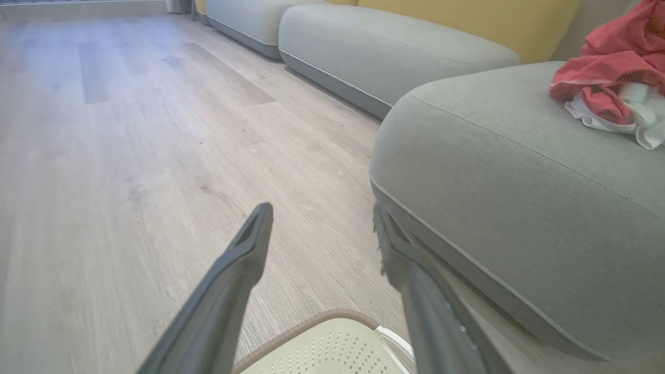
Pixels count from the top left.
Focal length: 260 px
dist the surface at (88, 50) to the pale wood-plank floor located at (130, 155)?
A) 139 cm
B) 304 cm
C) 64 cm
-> A
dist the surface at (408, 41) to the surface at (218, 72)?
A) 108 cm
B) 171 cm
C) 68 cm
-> A
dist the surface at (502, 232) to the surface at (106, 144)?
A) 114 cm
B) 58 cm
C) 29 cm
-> A
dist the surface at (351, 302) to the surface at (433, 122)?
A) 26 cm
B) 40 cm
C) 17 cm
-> B
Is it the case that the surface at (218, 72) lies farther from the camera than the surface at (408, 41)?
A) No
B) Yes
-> B
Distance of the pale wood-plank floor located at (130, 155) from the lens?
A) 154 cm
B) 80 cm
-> B
